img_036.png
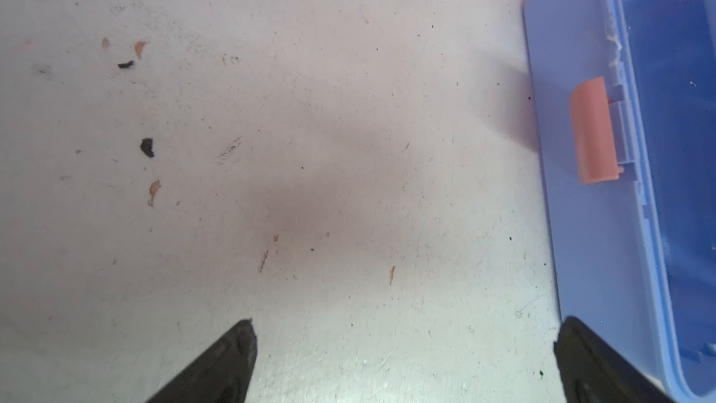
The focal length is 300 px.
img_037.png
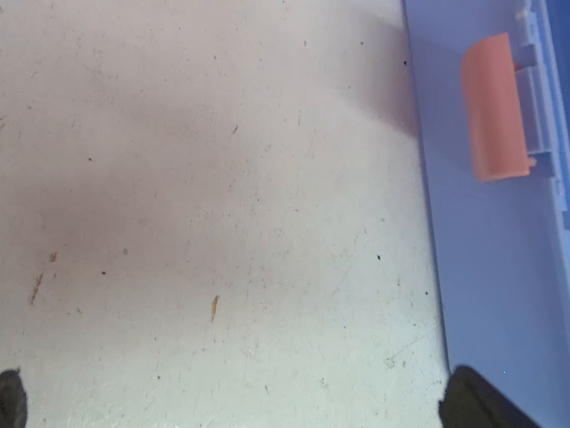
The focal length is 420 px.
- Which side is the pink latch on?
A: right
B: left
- A: right
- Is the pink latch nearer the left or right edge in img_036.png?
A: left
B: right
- B: right
